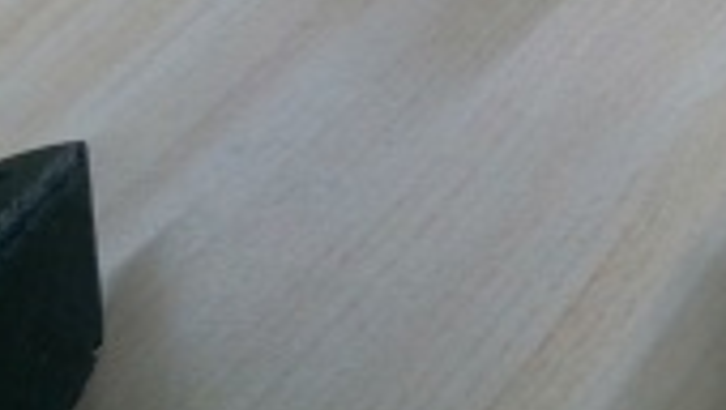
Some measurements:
So how far away from us is the surface at (693, 360) in this picture? Don't use digits.
=> Ten centimetres.
Taking depth into account, what's the distance between the surface at (570, 279) and the surface at (237, 352)? Don't use digits.
=> Four centimetres.
Is the surface at (125, 83) more than 29 centimetres from where the picture was taken?
=> No.
Guess how far the surface at (185, 309) is from the lens. Don't use digits.
=> Eleven centimetres.
Guess how far the surface at (155, 70) is from the lens. Don't use digits.
=> Twelve centimetres.
